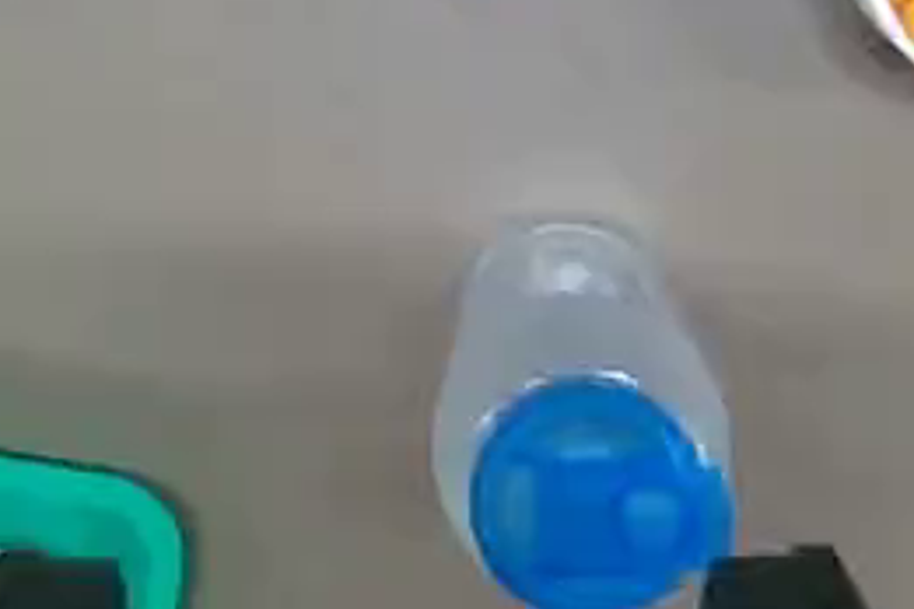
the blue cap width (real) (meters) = 0.063
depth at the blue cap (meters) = 0.350
